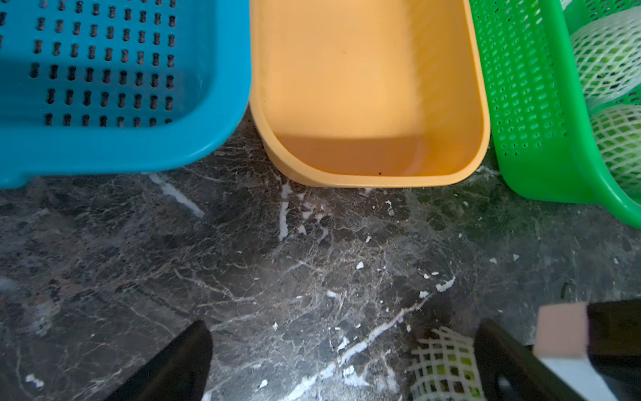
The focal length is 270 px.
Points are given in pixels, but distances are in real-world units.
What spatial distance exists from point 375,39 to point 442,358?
257 millimetres

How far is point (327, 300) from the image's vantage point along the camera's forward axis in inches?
7.93

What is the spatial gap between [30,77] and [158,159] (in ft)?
0.522

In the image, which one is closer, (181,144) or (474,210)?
(181,144)

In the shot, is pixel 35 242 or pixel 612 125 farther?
pixel 612 125

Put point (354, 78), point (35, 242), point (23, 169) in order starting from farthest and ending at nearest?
1. point (354, 78)
2. point (35, 242)
3. point (23, 169)

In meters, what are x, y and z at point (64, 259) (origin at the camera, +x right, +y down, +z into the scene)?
(-0.144, 0.031, 0.168)

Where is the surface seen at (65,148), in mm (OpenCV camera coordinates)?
(-73, -14, 83)

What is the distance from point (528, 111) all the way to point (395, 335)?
0.200 metres

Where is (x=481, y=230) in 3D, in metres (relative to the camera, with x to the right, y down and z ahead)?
(0.150, 0.026, 0.245)

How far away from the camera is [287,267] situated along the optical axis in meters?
0.198

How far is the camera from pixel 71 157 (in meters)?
0.083

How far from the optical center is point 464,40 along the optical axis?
0.635ft

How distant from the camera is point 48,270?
166 mm

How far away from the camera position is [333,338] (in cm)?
19.9

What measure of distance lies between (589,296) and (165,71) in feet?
1.405

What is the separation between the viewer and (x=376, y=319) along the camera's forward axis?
0.684 feet

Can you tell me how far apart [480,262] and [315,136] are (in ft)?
0.590

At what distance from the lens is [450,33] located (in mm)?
207

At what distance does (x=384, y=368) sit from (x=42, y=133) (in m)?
0.220

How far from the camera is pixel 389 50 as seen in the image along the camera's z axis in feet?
0.798

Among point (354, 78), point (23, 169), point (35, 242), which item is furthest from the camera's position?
point (354, 78)

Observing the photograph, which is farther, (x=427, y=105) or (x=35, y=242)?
(x=427, y=105)
